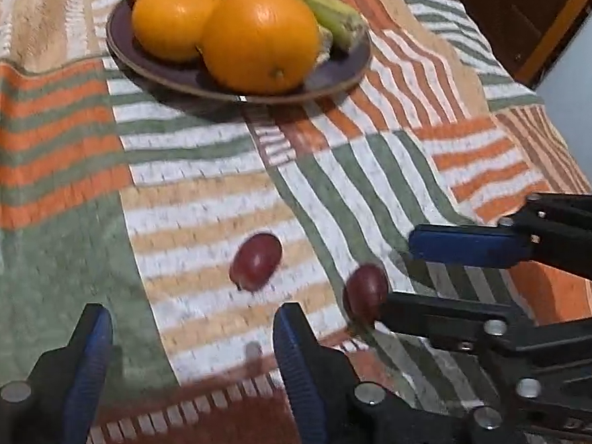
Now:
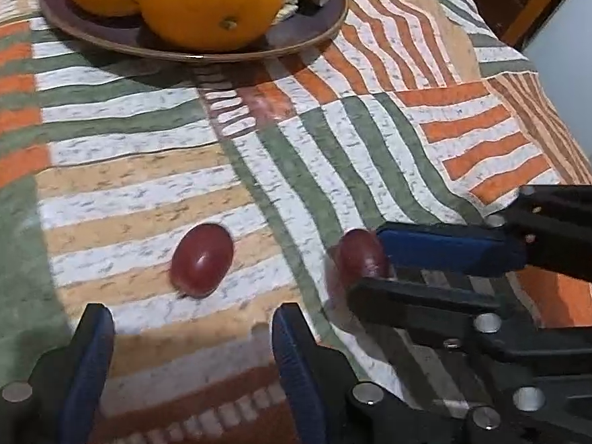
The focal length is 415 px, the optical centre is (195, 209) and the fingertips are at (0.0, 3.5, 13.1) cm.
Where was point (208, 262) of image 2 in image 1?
[262, 263]
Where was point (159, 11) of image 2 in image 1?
[219, 61]
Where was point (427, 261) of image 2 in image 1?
[449, 256]
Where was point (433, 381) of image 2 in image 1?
[452, 380]
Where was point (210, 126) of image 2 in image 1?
[259, 156]
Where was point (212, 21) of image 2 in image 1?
[262, 71]
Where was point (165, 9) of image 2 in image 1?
[224, 60]
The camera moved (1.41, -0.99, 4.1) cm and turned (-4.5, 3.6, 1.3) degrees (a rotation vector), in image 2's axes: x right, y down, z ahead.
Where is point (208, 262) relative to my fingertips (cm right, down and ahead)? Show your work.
In image 1: (262, 263)
Lens distortion: small
Corrected for the turn = (262, 263) rotated by (4.5, -3.6, -1.3) degrees = (236, 229)
Disparity in y = 229 − 262 = -33 px
Pixels from centre = 229 − 209 = 20 px
Depth = (focal length × move down − pixels from centre × move ahead) / disparity = (415 × (-0.99) − 20 × 4.1) / (-33) = (-410.85 − 82) / (-33) = -492.85 / (-33) = 14.9 cm
Right of the camera = (x − centre x) × depth / focal length = (208 − 195) × 14.9 / 415 = 0.5 cm
Down from the camera = (y − centre y) × depth / focal length = (262 − 209) × 14.9 / 415 = 1.9 cm
Offset = (right, down, depth) − fingertips = (0.5, 1.9, 14.9) − (0.0, 3.5, 13.1) = (0.5, -1.6, 1.8) cm
Between the fingers? no
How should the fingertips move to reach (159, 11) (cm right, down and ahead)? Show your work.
In image 1: (219, 61)
Lens distortion: too large to triangulate
Depth ≈ 16.3 cm
Right of the camera ≈ -1.5 cm
Down from the camera ≈ -8.5 cm
Offset = (right, down, depth) − fingertips = (-1.5, -8.5, 16.3) − (0.0, 3.5, 13.1) = (-1.5, -12.0, 3.2) cm
Between the fingers? no
